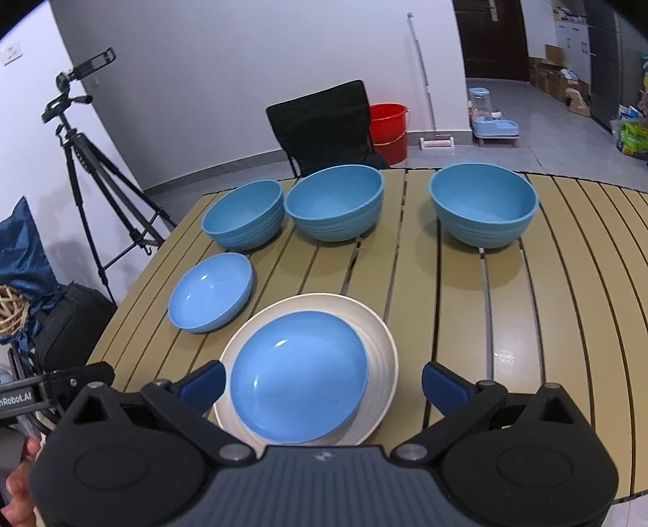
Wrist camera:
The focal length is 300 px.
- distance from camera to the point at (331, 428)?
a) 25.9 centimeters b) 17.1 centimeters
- a
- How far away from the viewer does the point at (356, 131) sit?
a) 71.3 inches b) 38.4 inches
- b
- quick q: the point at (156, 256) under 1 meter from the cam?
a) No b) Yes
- b
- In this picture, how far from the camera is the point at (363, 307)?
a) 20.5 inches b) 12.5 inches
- b
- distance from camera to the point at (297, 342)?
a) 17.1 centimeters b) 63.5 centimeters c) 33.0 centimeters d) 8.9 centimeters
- c
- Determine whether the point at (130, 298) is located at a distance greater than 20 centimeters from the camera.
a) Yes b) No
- a
